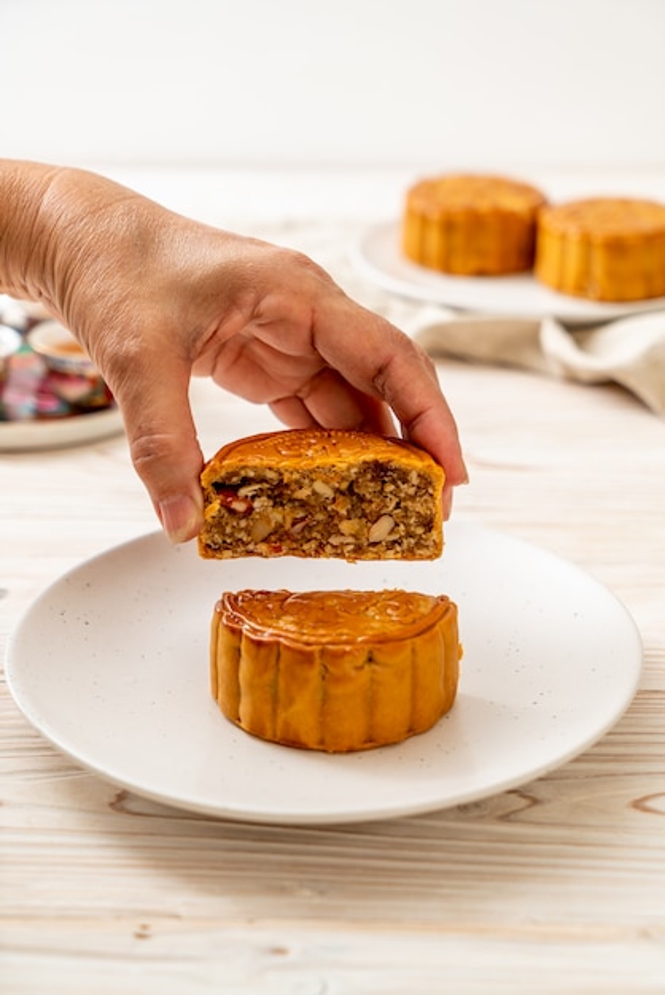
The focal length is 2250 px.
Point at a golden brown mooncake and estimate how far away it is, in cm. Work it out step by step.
Location: (334, 666)
Edges: (210, 663), (458, 666)
Size in the image = sqrt((458 - 210)**2 + (666 - 663)**2) = 248 px
Actual size ~ 7.5 cm
Depth = focal length * actual size / size in the image = 2250 * 7.5 / 248 = 68.0 cm
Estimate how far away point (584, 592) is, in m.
0.758
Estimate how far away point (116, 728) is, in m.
0.684
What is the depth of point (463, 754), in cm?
67.0
